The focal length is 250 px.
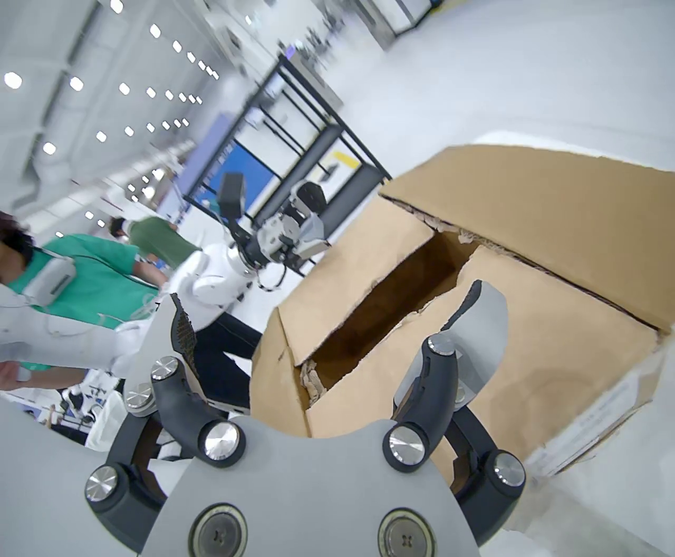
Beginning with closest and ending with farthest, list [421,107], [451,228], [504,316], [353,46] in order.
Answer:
[504,316] → [451,228] → [421,107] → [353,46]

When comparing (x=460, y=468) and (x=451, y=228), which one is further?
(x=451, y=228)

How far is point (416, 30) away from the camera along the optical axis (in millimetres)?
3400

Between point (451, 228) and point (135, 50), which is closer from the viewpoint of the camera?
point (451, 228)

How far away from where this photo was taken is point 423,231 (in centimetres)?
25.1

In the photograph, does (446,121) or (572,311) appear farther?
(446,121)

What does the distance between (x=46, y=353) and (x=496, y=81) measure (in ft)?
8.230

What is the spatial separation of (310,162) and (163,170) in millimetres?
5081

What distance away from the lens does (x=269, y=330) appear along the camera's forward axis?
1.407 ft

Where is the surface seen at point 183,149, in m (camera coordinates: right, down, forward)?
(-2.909, -2.605, 5.259)

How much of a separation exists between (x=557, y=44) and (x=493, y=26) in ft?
3.187

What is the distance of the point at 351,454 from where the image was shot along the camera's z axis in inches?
2.25

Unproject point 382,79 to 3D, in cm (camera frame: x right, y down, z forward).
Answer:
(85.2, -269.5, 338.4)

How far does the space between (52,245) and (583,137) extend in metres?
2.032

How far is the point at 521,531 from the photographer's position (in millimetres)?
192

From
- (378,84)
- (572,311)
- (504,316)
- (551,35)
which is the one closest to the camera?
(504,316)

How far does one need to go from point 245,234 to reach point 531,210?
1.205 feet

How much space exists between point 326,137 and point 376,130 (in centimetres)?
168.7

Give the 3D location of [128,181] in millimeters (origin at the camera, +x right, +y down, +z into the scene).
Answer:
(-3643, -1724, 4700)

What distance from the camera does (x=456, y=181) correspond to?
25.2cm

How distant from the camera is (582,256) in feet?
0.452

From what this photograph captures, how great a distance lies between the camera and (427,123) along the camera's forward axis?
1.980 meters

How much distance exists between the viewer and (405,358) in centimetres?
19.9
